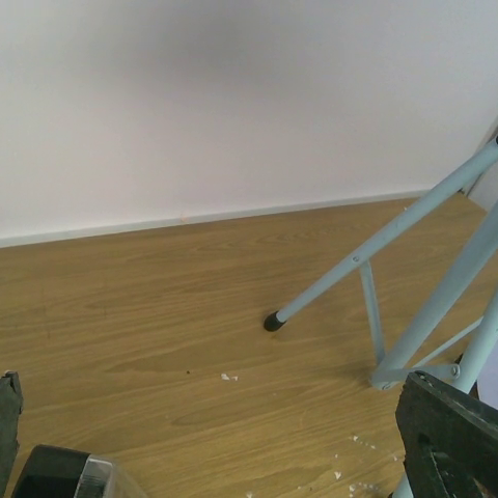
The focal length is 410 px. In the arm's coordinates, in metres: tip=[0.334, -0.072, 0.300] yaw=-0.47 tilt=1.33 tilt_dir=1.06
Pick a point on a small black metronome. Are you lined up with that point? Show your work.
Small black metronome: at (60, 472)
Spot straight below the gripper: below the picture
Error right in the picture ≈ -0.046 m
Error up in the picture ≈ 0.017 m
Picture right, in the arm's axes = (cos(yaw), sin(yaw)) = (cos(-0.47), sin(-0.47)) = (0.892, -0.453)
Picture up, in the arm's axes = (-sin(yaw), cos(yaw)) = (0.453, 0.892)
Move = error right * picture right + error up * picture up = -0.046 * (0.892, -0.453) + 0.017 * (0.453, 0.892) = (-0.033, 0.036) m
Target = tip + move = (0.334, -0.072) + (-0.033, 0.036) = (0.301, -0.036) m
Distance to move = sqrt((-0.033)^2 + 0.036^2) = 0.049 m
Lined up (within 0.02 m)? 0.049 >= 0.02, so no
